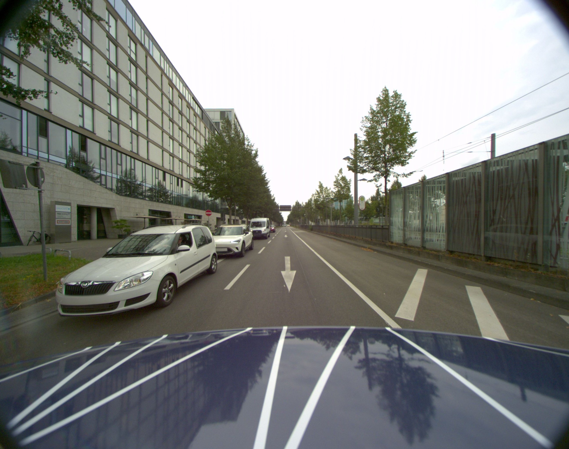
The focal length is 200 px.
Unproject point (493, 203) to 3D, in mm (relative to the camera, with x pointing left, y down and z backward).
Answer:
(-5426, -605, -5223)

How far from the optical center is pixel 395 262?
8.06 metres

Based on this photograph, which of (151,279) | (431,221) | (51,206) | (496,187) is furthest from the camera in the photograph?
(51,206)

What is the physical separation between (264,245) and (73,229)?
17.3 meters

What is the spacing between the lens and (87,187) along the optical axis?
62.5 ft

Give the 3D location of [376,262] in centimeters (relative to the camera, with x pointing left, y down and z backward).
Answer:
(-372, 146, -816)

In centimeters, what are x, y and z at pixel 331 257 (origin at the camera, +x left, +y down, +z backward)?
(-225, 149, -974)

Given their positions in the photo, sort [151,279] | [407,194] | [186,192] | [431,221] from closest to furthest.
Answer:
[151,279] < [431,221] < [407,194] < [186,192]

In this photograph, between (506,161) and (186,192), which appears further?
(186,192)

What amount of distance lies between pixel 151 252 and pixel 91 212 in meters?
21.9

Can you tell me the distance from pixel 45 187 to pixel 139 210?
33.6 ft

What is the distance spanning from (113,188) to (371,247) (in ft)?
89.9

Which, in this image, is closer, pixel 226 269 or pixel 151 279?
pixel 151 279

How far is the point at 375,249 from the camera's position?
36.1 ft

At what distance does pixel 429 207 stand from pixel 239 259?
26.8 feet

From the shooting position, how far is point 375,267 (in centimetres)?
730

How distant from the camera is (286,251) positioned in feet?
39.6

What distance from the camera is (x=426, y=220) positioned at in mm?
7573

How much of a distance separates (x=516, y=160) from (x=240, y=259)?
950 centimetres

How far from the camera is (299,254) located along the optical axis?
10.7 m

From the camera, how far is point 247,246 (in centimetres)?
1073

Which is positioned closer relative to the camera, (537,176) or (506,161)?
(537,176)

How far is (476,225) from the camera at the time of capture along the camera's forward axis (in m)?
5.70
